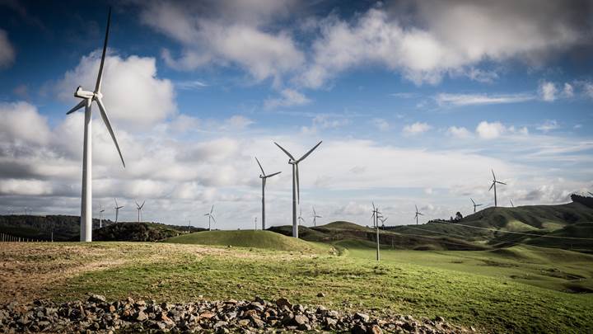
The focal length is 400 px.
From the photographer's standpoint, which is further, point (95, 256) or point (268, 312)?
point (95, 256)

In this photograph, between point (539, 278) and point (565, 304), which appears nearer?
point (565, 304)

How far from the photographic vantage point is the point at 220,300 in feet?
80.2

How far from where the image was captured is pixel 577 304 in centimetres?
3136

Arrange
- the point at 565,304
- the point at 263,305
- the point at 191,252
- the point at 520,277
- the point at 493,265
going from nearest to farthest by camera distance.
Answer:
the point at 263,305 < the point at 565,304 < the point at 191,252 < the point at 520,277 < the point at 493,265

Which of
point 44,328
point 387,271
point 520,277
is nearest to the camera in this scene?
point 44,328

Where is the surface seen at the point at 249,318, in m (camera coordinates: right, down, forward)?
(-2.20, 7.15, 18.91)

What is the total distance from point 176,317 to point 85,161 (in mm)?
40590

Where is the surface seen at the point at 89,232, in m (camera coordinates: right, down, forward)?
(-27.44, 8.62, 53.06)

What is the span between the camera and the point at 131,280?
30.3 m

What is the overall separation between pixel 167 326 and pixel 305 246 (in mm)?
59946

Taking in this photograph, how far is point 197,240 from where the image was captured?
74.4 m

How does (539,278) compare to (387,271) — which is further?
(539,278)

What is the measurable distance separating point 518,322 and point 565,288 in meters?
31.3

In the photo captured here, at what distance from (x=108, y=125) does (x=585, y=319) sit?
56.5 m

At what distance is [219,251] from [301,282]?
76.2 ft

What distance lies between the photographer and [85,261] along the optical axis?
39.0 m

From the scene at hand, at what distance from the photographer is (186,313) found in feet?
64.2

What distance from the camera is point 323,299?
26062 millimetres

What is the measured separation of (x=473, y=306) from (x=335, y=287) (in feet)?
31.7

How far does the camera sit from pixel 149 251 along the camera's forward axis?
47125mm

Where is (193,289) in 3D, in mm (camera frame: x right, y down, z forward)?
(-7088, 8483, 27688)

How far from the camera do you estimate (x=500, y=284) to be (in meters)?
38.1
